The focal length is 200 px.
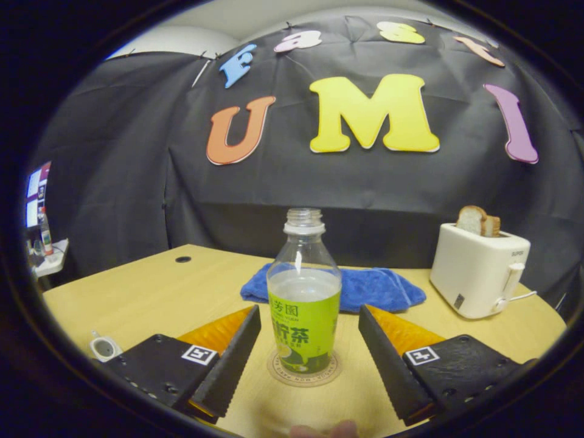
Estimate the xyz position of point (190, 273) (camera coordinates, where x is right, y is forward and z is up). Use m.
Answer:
(-0.292, 0.476, -0.169)

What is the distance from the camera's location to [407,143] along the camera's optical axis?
1.269 ft

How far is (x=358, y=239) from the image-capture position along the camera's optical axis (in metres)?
0.476

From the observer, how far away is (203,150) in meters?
0.710

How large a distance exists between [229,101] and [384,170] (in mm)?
708

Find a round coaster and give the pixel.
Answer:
[306,381]

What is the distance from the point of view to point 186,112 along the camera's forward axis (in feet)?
2.599

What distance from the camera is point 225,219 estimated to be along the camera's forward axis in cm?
65.8

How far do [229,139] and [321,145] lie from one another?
1.191 feet

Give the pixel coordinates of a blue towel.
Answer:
(341,288)

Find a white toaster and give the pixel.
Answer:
[477, 277]

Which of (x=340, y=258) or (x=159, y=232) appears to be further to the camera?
(x=159, y=232)

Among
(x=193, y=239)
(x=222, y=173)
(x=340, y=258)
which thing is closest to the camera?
(x=340, y=258)

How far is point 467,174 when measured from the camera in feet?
1.043

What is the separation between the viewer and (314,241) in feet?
0.481

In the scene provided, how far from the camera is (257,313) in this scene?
0.448ft

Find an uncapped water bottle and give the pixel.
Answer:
(303, 303)

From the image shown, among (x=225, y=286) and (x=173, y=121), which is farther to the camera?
(x=173, y=121)

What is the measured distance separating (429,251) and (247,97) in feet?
2.847

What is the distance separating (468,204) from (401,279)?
0.277m

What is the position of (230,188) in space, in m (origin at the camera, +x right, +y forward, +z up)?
(-0.208, 0.630, 0.118)
